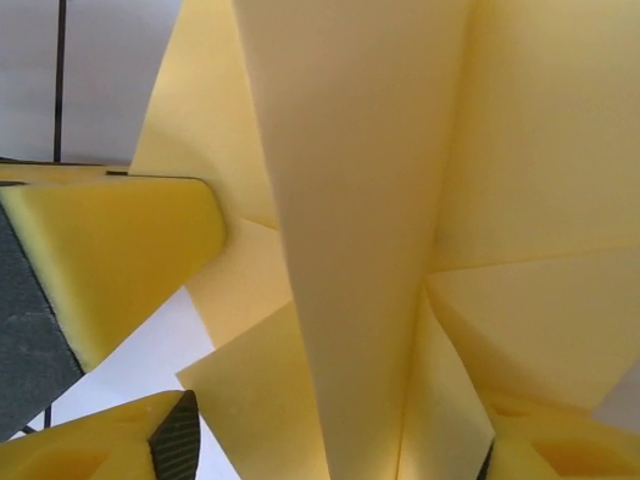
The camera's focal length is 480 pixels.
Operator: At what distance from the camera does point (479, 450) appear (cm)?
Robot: 7.4 centimetres
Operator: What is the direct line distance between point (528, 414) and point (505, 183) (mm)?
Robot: 42 millimetres
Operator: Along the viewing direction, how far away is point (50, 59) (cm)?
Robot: 15.7 centimetres
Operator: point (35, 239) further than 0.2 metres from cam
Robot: Nope
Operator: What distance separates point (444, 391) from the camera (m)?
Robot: 0.086 metres
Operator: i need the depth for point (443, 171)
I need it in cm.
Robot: 9.8 centimetres
